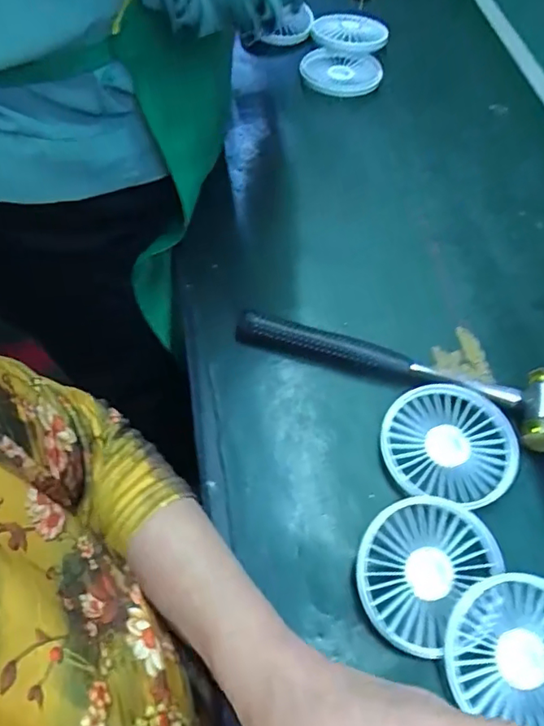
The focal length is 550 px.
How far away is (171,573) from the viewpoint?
271 mm

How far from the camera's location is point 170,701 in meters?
0.242

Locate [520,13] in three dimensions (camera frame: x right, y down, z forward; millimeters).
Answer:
(502, -707, 1106)

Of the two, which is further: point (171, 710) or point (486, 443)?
point (486, 443)

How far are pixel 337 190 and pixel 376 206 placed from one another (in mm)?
52

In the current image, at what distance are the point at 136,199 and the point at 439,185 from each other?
294 millimetres

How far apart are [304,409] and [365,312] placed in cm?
10.8

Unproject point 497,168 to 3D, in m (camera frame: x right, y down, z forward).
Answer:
(0.231, -0.199, 0.559)

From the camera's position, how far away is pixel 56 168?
384 mm

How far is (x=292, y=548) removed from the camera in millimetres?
348

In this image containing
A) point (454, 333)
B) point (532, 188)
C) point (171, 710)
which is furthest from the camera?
point (532, 188)

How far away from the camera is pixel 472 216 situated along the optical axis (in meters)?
0.519

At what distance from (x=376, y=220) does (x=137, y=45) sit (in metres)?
0.254

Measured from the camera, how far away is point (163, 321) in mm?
537

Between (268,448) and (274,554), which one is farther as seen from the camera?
(268,448)

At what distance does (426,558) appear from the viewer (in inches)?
13.09

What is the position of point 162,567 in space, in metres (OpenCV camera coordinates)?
(-0.055, 0.102, 0.272)

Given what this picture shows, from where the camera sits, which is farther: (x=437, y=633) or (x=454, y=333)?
(x=454, y=333)

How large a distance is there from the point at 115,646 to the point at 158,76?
0.394 meters

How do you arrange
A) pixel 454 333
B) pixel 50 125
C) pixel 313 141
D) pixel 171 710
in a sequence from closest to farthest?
pixel 171 710 < pixel 50 125 < pixel 454 333 < pixel 313 141

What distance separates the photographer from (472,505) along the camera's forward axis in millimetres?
353

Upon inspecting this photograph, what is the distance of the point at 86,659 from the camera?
0.683 feet

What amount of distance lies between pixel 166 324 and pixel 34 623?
37.2cm
